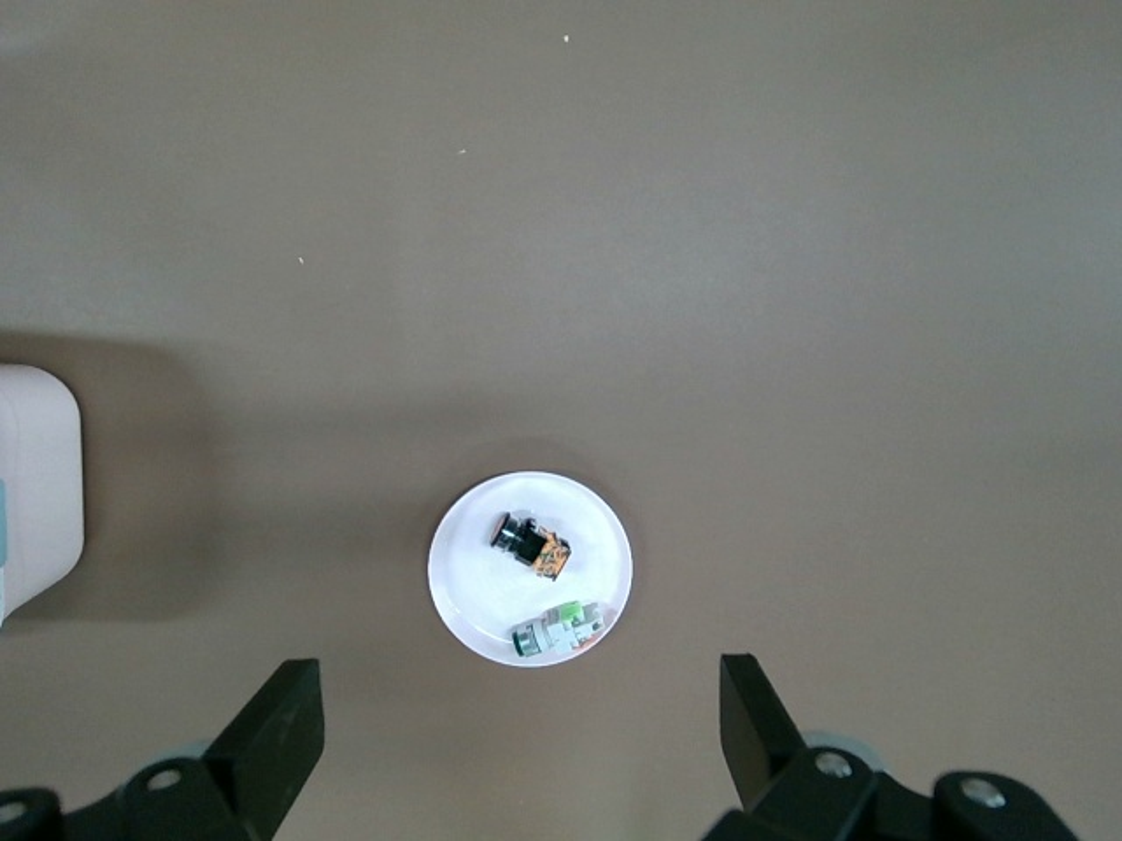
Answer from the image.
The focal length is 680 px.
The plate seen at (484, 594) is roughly 19 centimeters across.
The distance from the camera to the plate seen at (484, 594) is 63 centimeters.
